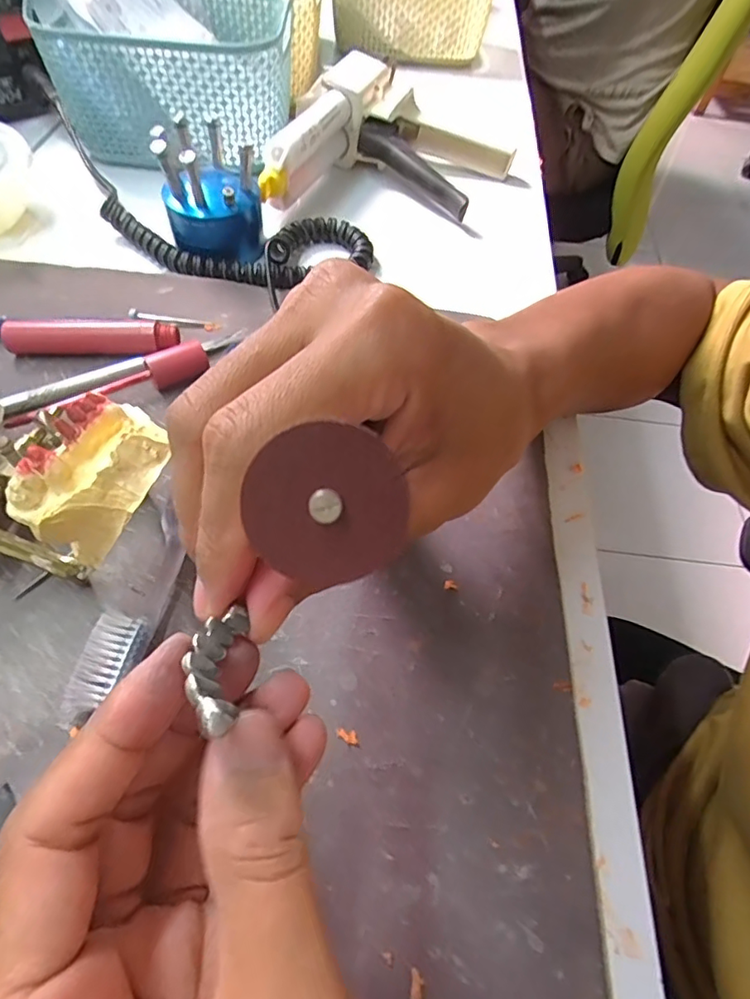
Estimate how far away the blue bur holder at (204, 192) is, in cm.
33.6
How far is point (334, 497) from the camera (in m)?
0.082
